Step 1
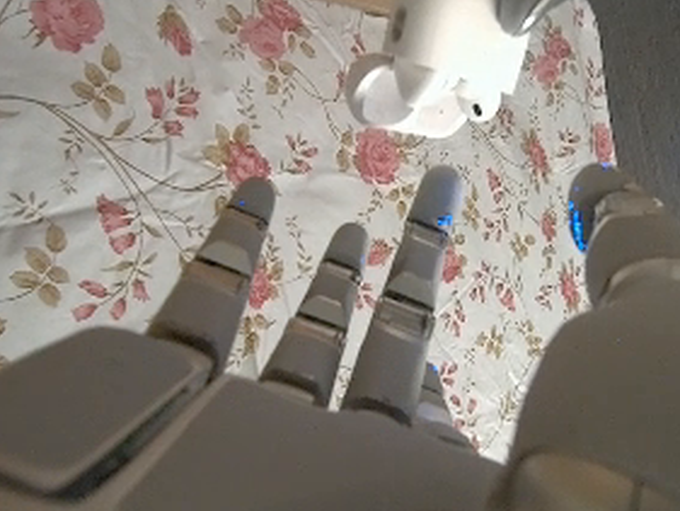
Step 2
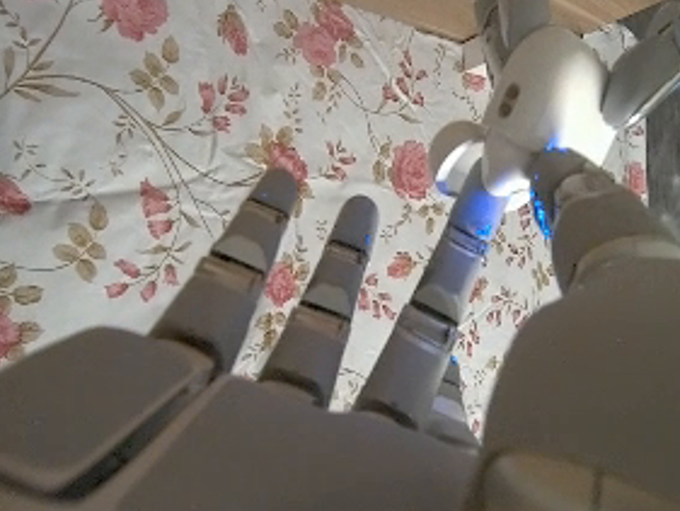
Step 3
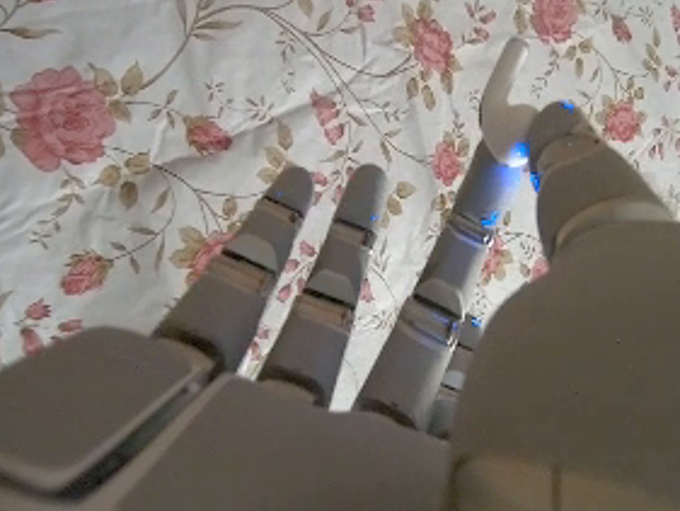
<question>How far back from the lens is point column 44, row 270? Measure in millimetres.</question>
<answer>about 545 mm</answer>
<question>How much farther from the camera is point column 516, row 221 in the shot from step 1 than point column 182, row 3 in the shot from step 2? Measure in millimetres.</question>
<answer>292 mm</answer>
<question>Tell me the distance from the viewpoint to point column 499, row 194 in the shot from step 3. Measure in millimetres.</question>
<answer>about 156 mm</answer>
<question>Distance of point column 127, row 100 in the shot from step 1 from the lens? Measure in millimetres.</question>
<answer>about 611 mm</answer>
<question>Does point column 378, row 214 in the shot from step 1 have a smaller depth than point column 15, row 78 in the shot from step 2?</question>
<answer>no</answer>
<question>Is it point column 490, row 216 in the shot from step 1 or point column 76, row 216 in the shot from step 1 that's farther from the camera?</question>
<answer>point column 490, row 216 in the shot from step 1</answer>
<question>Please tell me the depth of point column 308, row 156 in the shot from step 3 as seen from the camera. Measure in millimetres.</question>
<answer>about 615 mm</answer>
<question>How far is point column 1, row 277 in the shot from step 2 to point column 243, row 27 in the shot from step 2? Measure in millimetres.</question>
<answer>about 347 mm</answer>
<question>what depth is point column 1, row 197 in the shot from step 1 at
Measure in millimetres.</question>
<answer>about 547 mm</answer>
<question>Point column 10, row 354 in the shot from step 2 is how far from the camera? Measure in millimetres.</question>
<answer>about 539 mm</answer>
